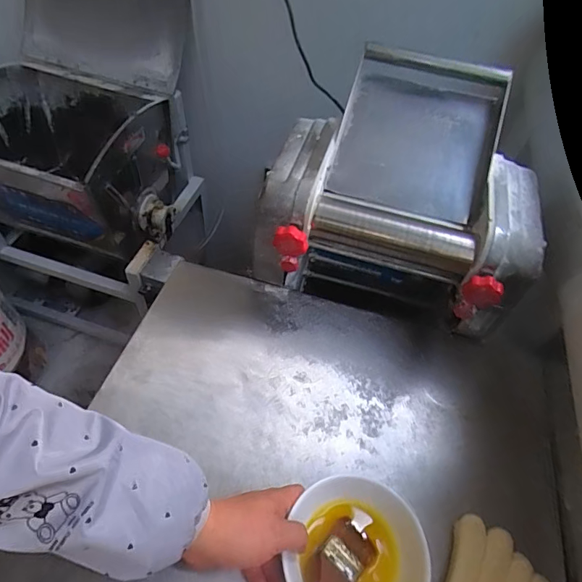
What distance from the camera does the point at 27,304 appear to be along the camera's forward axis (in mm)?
1368

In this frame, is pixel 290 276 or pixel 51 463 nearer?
pixel 51 463

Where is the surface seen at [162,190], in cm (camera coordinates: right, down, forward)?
(-37.4, -29.1, 121.6)

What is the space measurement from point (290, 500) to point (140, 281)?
2.348 ft

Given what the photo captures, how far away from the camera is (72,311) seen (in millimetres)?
1398

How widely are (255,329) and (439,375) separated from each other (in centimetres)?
27.8

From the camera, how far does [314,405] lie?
1.866 feet

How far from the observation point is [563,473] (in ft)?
1.730

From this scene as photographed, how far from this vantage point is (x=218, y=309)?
648mm

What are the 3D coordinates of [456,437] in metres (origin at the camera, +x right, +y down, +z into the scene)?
(0.220, 0.195, 0.556)

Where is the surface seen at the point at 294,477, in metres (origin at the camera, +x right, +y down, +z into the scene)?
(0.005, 0.229, 0.513)

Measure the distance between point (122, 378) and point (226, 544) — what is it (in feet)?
0.899

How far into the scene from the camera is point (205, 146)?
123.7cm

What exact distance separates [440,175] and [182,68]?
0.723 metres

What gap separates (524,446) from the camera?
0.549 metres

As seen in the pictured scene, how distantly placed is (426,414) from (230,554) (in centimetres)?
31.6

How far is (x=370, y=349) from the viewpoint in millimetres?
630

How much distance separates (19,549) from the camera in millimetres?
321

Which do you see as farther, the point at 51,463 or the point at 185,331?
the point at 185,331

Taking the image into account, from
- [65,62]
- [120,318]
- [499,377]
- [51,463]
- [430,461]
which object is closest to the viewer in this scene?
[51,463]

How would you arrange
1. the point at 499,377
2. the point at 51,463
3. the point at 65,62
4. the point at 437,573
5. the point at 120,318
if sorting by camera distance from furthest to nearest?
the point at 120,318, the point at 65,62, the point at 499,377, the point at 437,573, the point at 51,463

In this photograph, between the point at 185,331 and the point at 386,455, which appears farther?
the point at 185,331

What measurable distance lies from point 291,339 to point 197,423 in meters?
0.182
